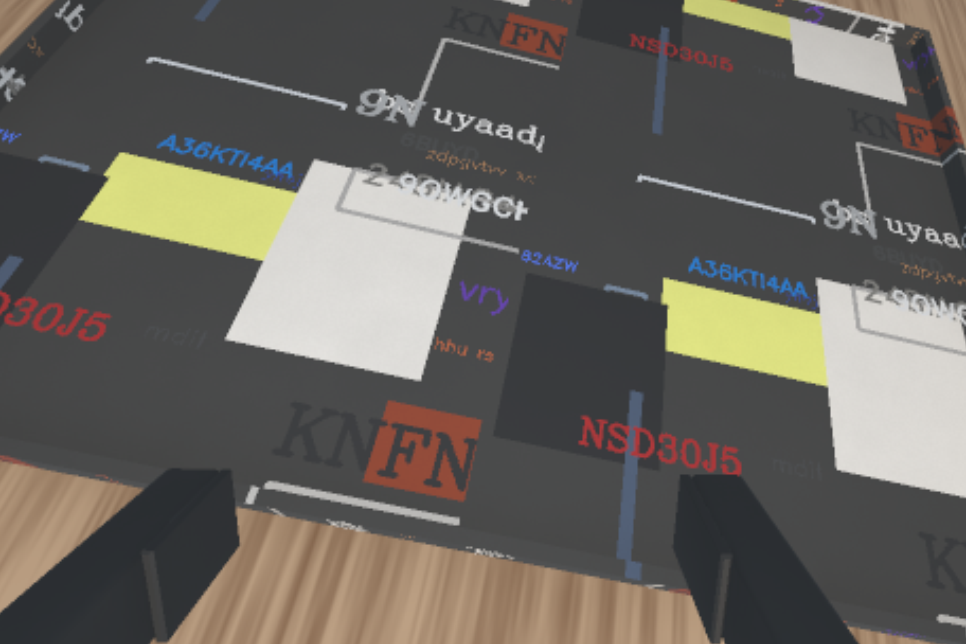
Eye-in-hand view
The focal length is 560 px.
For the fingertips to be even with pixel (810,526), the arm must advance 3.4cm.
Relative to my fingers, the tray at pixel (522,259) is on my right.
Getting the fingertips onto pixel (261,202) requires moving 6.3cm left, 4.8cm up and 7.7cm forward.
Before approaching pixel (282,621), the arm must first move 3.9cm left and 3.3cm down.
